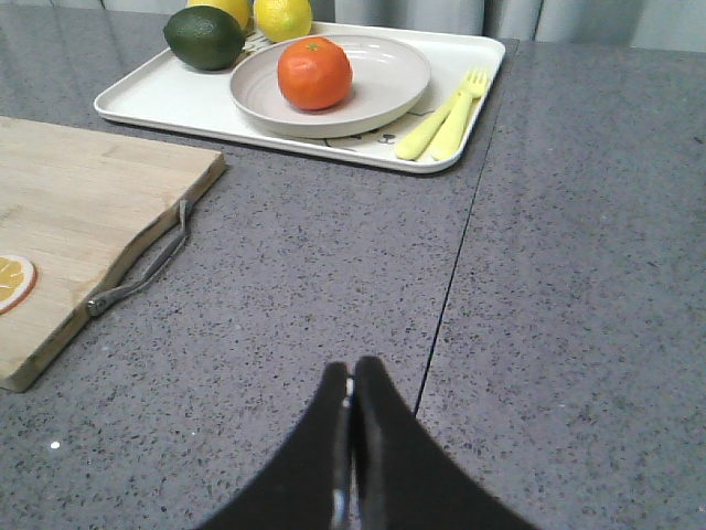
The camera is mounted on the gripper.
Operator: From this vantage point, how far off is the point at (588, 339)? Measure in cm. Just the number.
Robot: 32.5
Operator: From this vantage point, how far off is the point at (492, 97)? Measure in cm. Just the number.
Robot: 54.8
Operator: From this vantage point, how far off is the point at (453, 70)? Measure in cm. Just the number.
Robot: 59.0
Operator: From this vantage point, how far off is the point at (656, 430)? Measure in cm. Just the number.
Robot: 28.2
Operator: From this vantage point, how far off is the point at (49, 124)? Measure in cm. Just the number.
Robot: 51.9
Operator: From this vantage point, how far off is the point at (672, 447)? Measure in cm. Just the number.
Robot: 27.4
